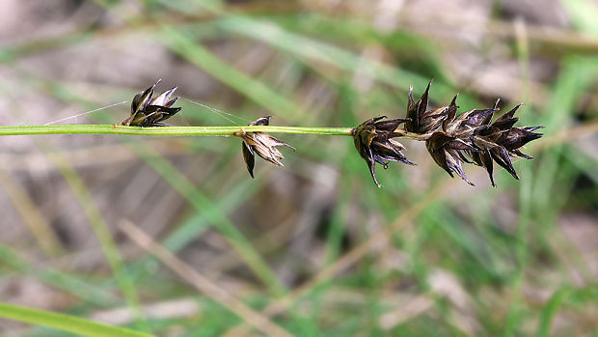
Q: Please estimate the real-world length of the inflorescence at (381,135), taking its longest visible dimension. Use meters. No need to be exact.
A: 0.05 meters
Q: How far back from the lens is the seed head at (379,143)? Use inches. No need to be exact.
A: 4 inches
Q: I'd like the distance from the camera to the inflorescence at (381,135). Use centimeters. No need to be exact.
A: 10 centimeters
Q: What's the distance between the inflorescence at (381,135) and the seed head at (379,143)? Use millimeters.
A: 1 millimeter
